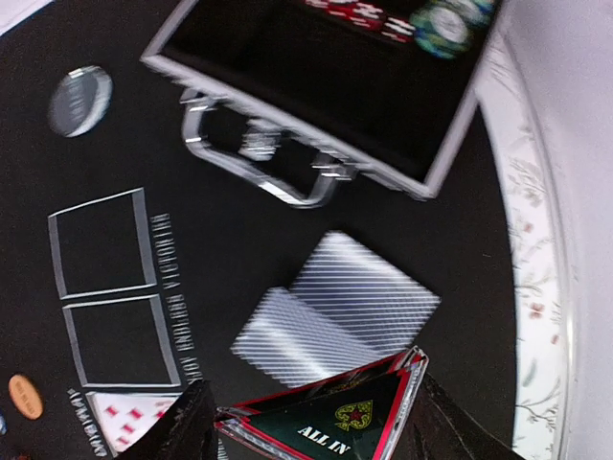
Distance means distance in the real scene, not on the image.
The vector from point (278,337) to point (523,93) has a length of twenty-seven centimetres.
As the crow flies, point (186,30) to point (240,331) is twenty-one centimetres.
The depth of point (240,331) is twenty-one centimetres.
The z-distance from the camera to point (283,247) is twenty-one centimetres.
The estimated depth of point (209,237) from the camera is twenty-one centimetres.
The depth of point (186,30) is nineteen centimetres.
Point (283,247) and point (208,255) sit about five centimetres from each other.
